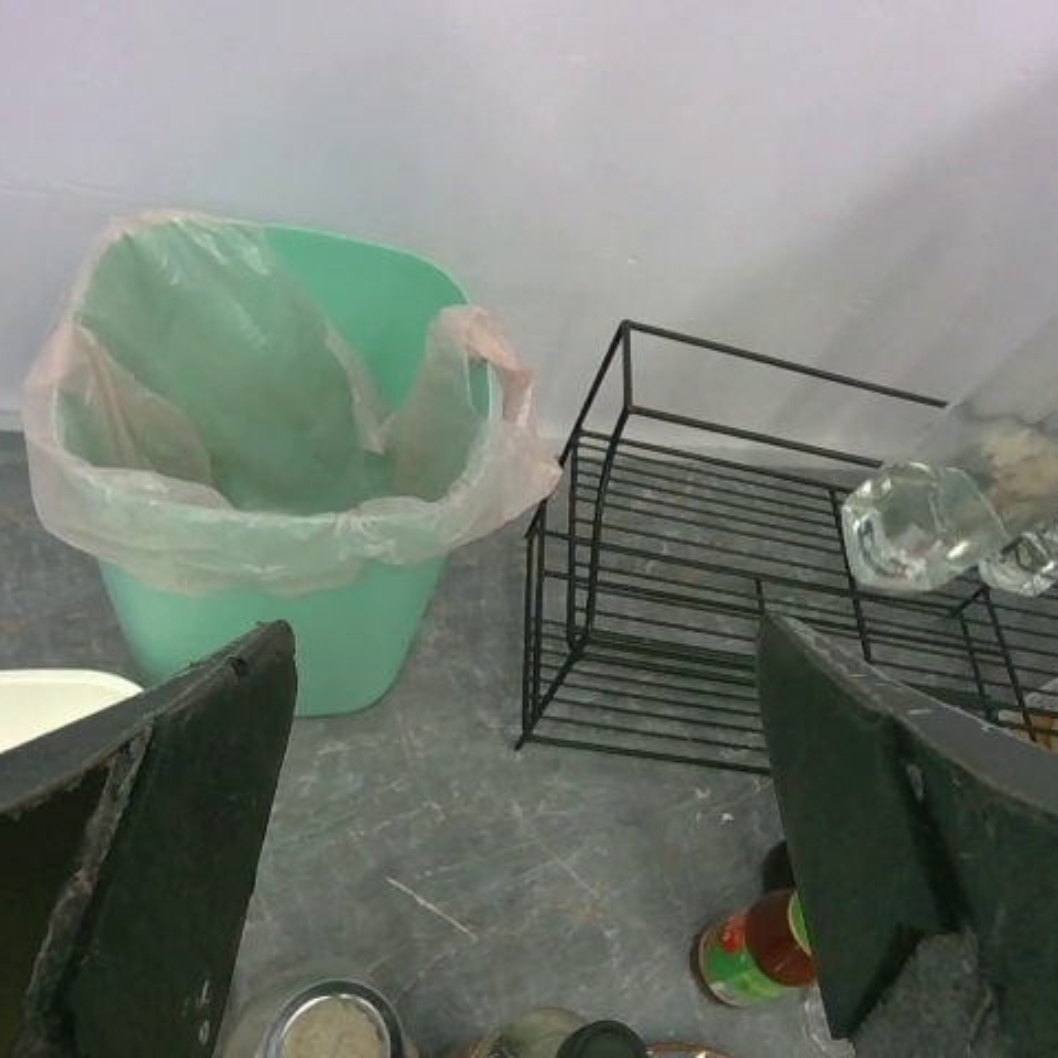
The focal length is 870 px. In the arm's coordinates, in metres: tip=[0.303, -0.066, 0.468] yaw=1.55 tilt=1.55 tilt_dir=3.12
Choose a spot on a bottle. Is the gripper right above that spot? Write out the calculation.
Bottle: at (754, 953)
Going straight down, the gripper lands at: (350, 1021)
Error right in the image ≈ 0.234 m
Error up in the image ≈ 0.049 m
Image right, in the arm's axes = (cos(yaw), sin(yaw)) = (cos(1.55), sin(1.55)) = (0.021, 1.000)
Image up, in the arm's axes = (-sin(yaw), cos(yaw)) = (-1.000, 0.021)
Move = error right * image right + error up * image up = 0.234 * (0.021, 1.000) + 0.049 * (-1.000, 0.021) = (-0.044, 0.235) m
Target = tip + move = (0.303, -0.066) + (-0.044, 0.235) = (0.259, 0.169) m
Length of the move = sqrt((-0.044)^2 + 0.235^2) = 0.239 m
Lined up (within 0.02 m)? 0.239 >= 0.02, so no
